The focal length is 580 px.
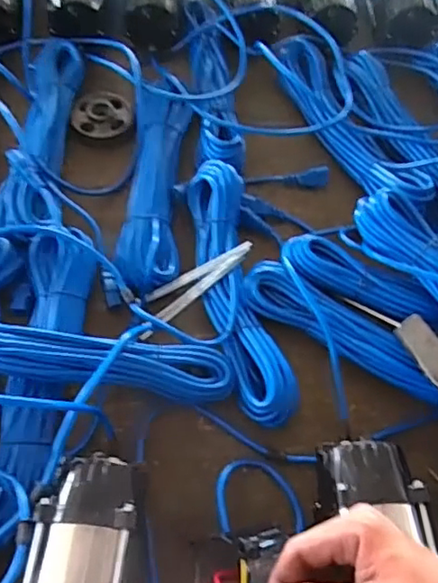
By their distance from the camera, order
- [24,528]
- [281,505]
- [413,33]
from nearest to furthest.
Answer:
[24,528], [281,505], [413,33]

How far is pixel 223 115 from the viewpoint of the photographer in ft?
2.748

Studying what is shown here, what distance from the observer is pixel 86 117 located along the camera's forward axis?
83.7 centimetres

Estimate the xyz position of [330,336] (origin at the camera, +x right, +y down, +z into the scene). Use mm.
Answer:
(125, 50, 645)

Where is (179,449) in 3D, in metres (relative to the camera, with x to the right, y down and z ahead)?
(-0.042, 0.169, 0.620)

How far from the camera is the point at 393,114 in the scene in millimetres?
865

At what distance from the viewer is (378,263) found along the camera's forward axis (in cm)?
69.2

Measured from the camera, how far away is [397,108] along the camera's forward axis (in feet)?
2.847

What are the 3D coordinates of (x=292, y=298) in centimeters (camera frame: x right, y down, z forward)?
(8.6, 0.8, 67.5)

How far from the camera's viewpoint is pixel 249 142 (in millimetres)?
877

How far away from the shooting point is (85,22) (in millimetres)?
887

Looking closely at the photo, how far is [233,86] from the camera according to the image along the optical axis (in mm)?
839

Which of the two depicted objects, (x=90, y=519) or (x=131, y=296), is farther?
(x=131, y=296)

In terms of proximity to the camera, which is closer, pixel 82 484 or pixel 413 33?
pixel 82 484

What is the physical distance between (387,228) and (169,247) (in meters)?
0.267

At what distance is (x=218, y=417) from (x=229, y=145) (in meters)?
0.381

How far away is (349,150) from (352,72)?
0.491 ft

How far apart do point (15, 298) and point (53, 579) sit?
325 mm

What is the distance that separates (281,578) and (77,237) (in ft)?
1.571

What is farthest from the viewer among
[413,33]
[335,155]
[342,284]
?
[413,33]

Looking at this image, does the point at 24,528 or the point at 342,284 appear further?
the point at 342,284

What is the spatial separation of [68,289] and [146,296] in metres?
0.091

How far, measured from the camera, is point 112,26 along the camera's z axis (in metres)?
0.913
